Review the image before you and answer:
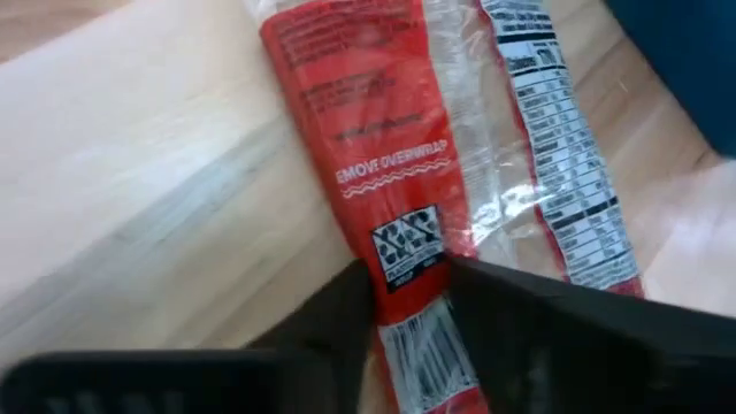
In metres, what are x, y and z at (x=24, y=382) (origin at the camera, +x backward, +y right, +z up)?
(-0.037, -0.035, -0.017)

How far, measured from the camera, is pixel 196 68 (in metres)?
0.079

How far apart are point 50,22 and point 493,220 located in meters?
0.107

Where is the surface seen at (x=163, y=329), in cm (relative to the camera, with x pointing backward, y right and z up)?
(-8.3, -4.7, -2.7)

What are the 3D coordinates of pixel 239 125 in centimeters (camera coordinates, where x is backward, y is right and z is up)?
(-8.1, -2.9, 1.8)

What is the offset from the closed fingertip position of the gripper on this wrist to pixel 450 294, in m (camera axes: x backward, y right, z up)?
(0.014, 0.010, -0.003)

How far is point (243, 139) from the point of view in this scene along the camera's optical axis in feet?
0.266

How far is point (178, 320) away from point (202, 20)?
6.6cm

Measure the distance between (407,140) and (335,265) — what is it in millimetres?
34

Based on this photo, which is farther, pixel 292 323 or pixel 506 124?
pixel 506 124

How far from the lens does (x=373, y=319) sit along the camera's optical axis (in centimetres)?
8.8

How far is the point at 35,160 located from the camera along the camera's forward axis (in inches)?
2.94

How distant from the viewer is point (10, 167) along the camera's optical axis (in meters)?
0.074

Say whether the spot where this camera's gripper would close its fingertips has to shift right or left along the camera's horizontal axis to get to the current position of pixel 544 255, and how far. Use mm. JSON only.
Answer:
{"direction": "right", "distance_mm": 36}

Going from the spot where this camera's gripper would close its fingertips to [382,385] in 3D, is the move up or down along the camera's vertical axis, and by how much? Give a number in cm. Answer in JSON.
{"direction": "down", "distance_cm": 2.3}

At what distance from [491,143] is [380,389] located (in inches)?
2.68

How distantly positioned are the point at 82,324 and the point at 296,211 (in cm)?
5.1

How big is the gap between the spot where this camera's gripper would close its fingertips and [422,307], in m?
0.020

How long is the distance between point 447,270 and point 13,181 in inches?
3.80

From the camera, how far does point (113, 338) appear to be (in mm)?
80

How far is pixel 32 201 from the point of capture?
7.4 cm

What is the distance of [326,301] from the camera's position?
0.076m

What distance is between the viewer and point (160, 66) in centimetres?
7.9
